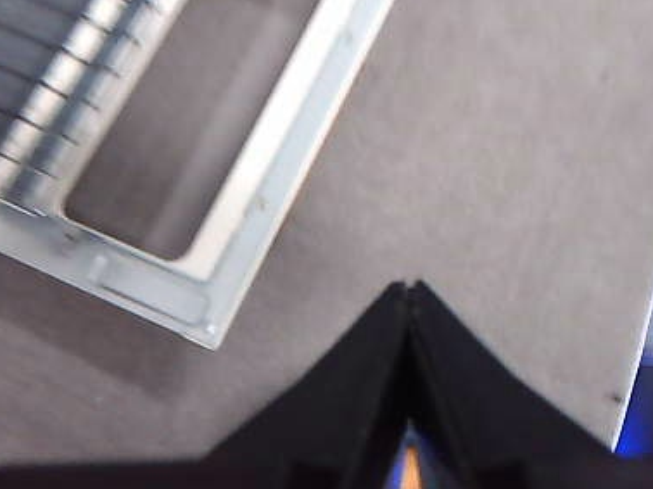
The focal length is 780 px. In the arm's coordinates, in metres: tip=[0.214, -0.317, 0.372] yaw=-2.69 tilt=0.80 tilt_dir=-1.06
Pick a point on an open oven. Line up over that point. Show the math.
Open oven: at (14, 47)
Where the gripper would land: (448, 469)
Offset right in the picture ≈ -0.241 m
Offset up in the picture ≈ 0.220 m
Picture right, in the arm's axes = (cos(yaw), sin(yaw)) = (cos(-2.69), sin(-2.69)) = (-0.900, -0.436)
Picture up, in the arm's axes = (-sin(yaw), cos(yaw)) = (0.436, -0.900)
Move = offset right * picture right + offset up * picture up = -0.241 * (-0.900, -0.436) + 0.220 * (0.436, -0.900) = (0.313, -0.093) m
Goal = tip + move = (0.214, -0.317) + (0.313, -0.093) = (0.527, -0.410) m
Length of the move = sqrt(0.313^2 + (-0.093)^2) = 0.327 m
Lined up to begin with (within 0.02 m)? 0.327 >= 0.02, so no
